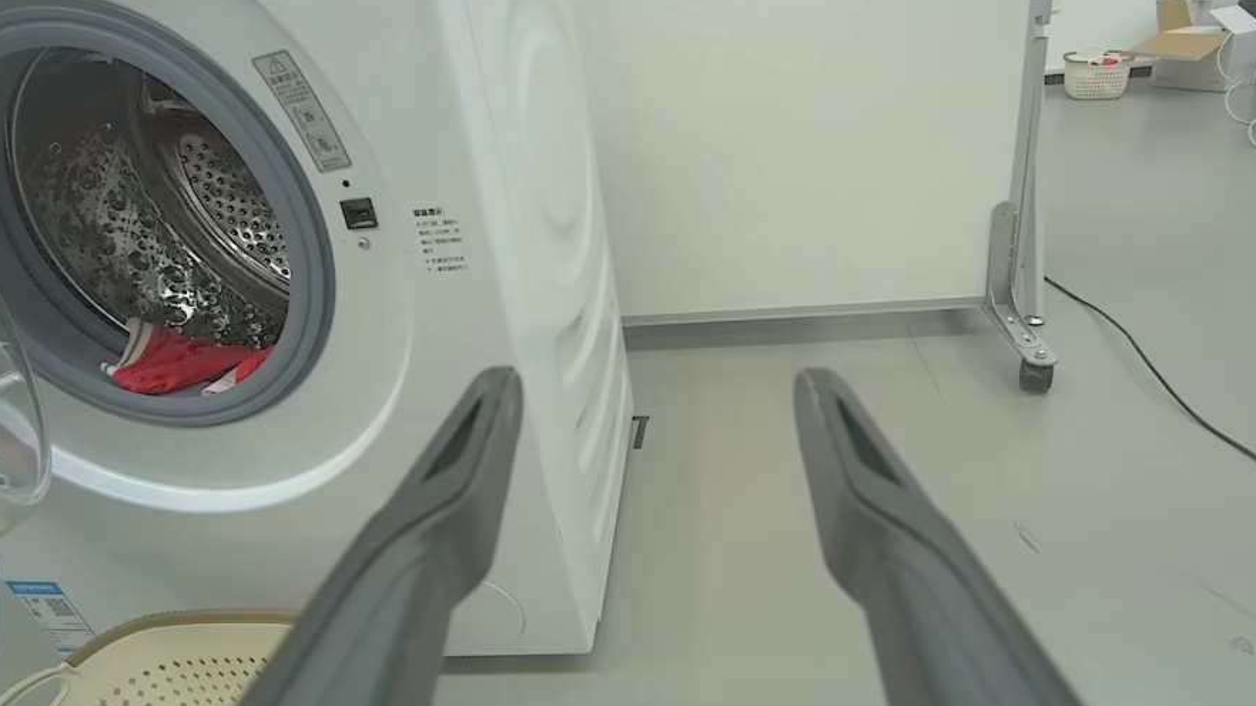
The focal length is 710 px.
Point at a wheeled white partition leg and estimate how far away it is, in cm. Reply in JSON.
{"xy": [1002, 256], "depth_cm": 105.0}
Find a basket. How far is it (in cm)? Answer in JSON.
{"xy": [153, 679], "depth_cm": 59.6}
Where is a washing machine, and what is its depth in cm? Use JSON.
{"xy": [184, 34], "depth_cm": 42.1}
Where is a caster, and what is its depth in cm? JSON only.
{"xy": [1034, 372], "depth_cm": 97.1}
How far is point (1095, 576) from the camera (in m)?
0.702
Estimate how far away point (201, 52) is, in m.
0.427
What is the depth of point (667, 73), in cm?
94.2
